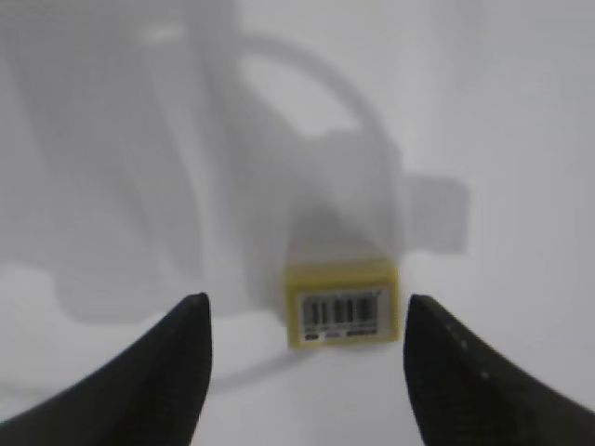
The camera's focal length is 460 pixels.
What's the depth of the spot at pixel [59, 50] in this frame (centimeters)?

approx. 11.8 cm

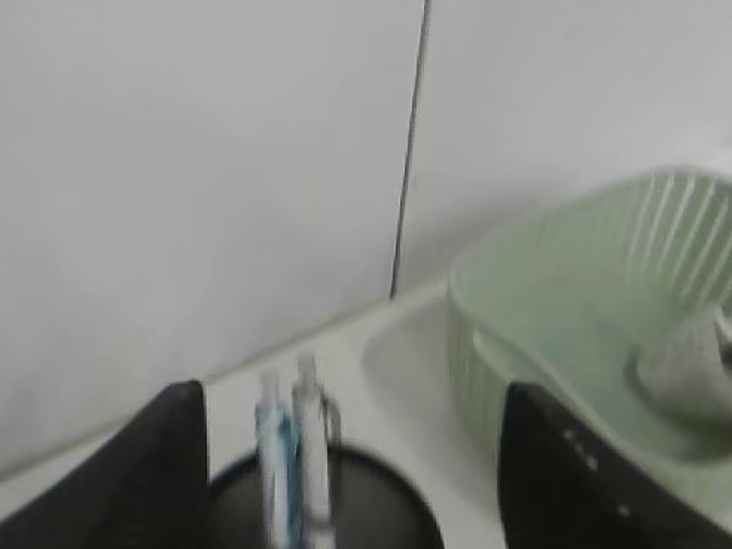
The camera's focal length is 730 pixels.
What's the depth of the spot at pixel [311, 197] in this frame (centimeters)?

approx. 36.6 cm

